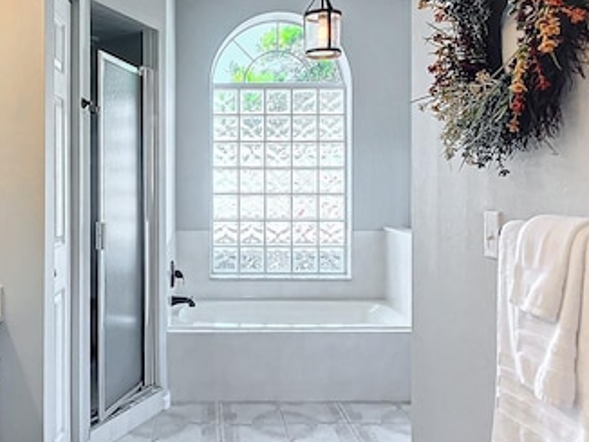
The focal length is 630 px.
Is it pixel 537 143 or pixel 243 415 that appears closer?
pixel 537 143

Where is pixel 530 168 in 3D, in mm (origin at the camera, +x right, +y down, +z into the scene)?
(576, -135, 1661)

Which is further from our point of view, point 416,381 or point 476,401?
point 416,381

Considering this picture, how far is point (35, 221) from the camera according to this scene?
2.27 meters

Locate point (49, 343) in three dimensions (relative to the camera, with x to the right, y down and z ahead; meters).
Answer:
(-0.97, 0.48, 2.42)

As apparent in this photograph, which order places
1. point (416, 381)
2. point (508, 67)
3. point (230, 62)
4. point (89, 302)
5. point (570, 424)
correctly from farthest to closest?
point (230, 62) → point (89, 302) → point (416, 381) → point (508, 67) → point (570, 424)

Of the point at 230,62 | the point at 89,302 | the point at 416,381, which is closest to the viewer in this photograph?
the point at 416,381

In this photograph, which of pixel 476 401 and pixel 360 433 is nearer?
pixel 476 401

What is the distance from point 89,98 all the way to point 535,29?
7.38 feet

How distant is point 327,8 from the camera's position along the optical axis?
3513 mm

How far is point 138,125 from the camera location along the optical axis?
3601mm

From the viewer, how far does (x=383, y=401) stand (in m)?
4.12

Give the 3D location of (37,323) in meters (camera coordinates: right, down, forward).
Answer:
(-0.98, 0.39, 2.31)

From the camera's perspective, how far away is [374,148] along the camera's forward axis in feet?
16.9

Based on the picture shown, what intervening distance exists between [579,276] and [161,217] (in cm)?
286

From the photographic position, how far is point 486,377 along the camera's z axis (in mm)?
1947

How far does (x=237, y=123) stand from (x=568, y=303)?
411cm

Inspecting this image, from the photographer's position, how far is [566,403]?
125 cm

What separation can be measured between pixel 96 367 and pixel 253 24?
10.1ft

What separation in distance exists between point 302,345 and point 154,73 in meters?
1.91

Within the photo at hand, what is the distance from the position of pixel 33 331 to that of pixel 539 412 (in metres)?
1.74

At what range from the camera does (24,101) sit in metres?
2.23

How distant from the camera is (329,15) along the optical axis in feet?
11.4
